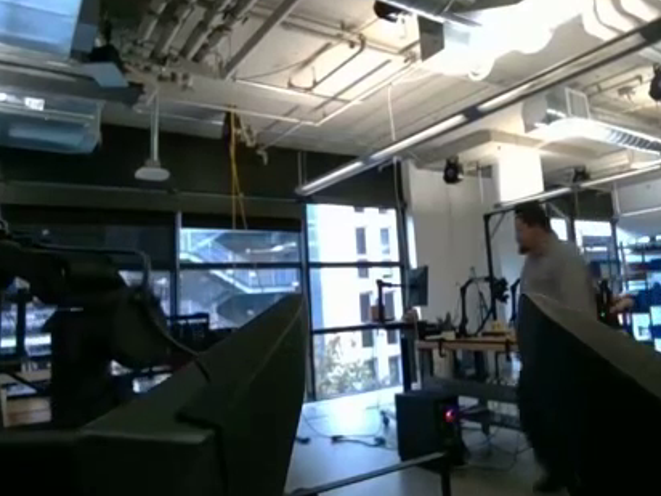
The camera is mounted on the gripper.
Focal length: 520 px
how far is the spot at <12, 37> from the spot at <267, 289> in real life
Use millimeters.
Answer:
2609
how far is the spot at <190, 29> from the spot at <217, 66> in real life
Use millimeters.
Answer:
403
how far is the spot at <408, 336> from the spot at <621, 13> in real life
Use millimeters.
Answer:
2922
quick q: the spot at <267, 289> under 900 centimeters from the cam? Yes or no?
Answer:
Yes
